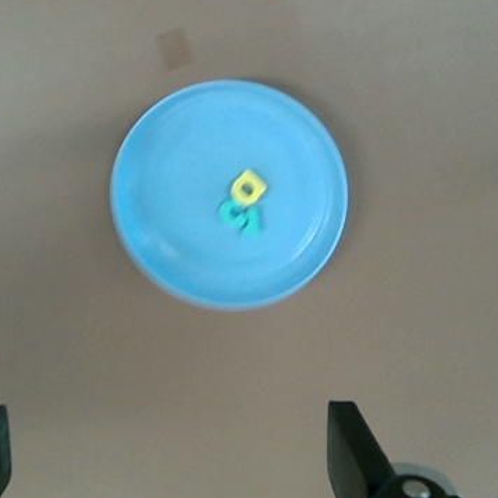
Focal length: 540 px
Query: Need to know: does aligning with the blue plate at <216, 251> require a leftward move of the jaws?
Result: No
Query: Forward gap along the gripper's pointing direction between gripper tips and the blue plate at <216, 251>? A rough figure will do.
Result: 32 cm
